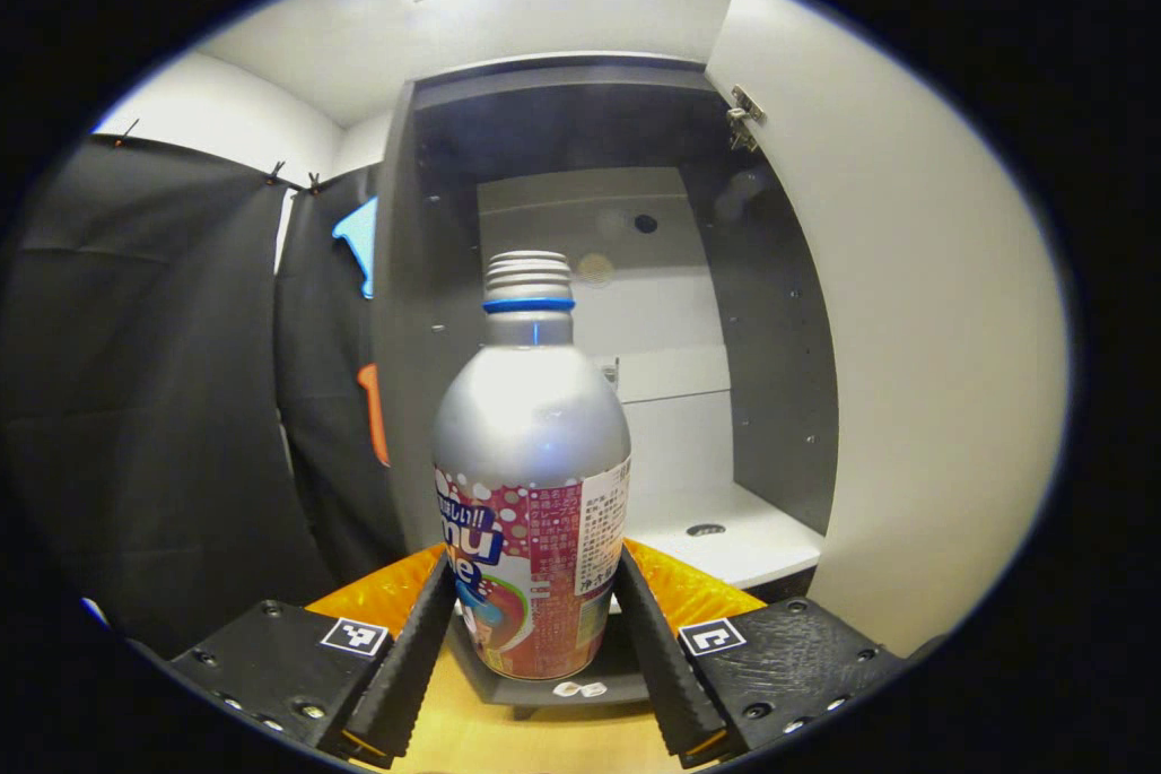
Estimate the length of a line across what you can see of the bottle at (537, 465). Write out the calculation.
True size ≈ 5.3 cm
Edge pixels: (435, 465), (629, 465)
Size in pixels = 629 − 435 = 194 px
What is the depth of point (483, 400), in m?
0.092
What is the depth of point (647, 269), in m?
0.478
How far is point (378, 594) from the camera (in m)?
0.093
